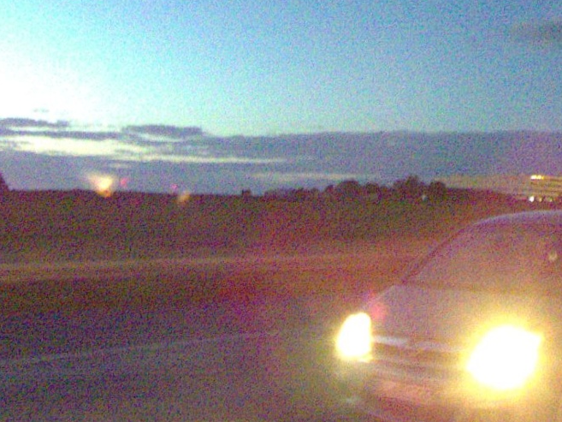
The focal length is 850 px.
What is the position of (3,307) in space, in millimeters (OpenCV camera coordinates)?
(-4490, 1505, 13411)

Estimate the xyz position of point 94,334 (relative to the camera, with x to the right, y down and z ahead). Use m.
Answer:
(-2.47, 1.57, 11.05)

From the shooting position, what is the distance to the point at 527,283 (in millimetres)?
6215

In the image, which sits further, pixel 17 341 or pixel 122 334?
pixel 122 334

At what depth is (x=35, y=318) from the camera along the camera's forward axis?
41.6ft

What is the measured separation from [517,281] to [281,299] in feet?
34.5

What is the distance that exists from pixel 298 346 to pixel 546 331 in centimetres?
520

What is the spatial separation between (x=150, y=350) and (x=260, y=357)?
1348mm

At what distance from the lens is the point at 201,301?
15617mm

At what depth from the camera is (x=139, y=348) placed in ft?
32.9

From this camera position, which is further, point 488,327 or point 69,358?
point 69,358

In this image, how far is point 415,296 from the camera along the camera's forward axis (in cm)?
646

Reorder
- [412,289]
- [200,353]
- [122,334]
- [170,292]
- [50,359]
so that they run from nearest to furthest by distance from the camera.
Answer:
[412,289], [50,359], [200,353], [122,334], [170,292]

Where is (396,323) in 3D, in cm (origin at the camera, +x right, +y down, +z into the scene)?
(83, 79, 628)

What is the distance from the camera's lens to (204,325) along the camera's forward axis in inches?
484

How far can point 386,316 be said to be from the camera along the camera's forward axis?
6346mm

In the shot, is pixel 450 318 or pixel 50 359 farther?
pixel 50 359

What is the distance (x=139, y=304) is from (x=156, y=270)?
1002 mm

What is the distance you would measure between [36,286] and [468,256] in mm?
9075

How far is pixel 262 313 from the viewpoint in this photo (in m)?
14.1

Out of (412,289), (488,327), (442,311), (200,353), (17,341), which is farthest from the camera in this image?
(17,341)

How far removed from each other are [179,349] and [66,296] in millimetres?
5123

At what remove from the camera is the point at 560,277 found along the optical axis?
7.22 meters
